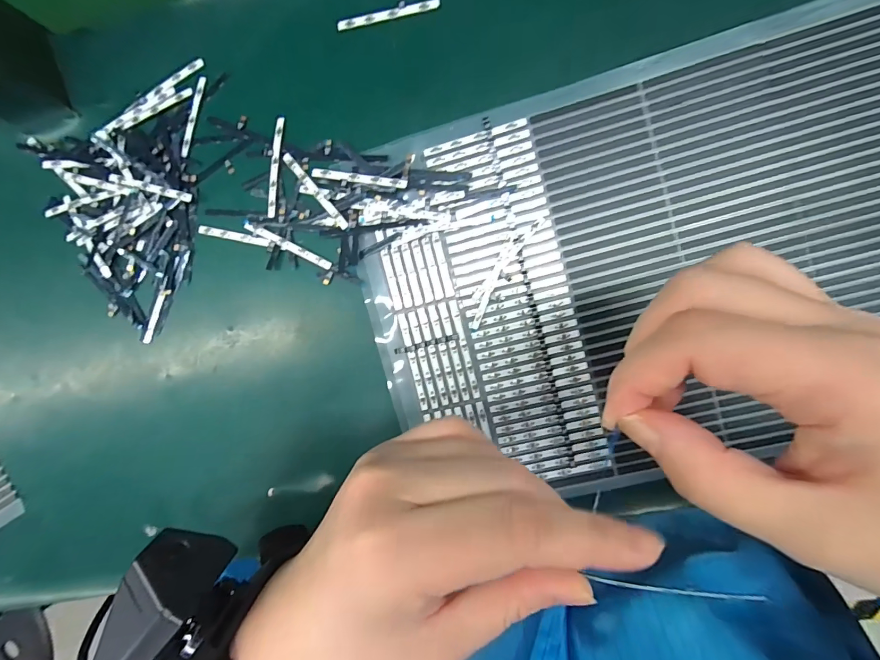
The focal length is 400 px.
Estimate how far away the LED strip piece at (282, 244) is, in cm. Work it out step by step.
Edges: (244, 223), (331, 268)
Real size ~ 6.0 cm
Apparent size = sqrt((331 - 244)**2 + (268 - 223)**2) = 98 px
Distance from the camera = focal length * real size / apparent size = 400 * 6.0 / 98 = 24.5 cm
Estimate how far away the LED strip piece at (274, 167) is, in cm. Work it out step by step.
Edges: (280, 116), (271, 218)
Real size ~ 6.3 cm
Apparent size = sqrt((280 - 271)**2 + (218 - 116)**2) = 102 px
Distance from the camera = focal length * real size / apparent size = 400 * 6.3 / 102 = 24.7 cm
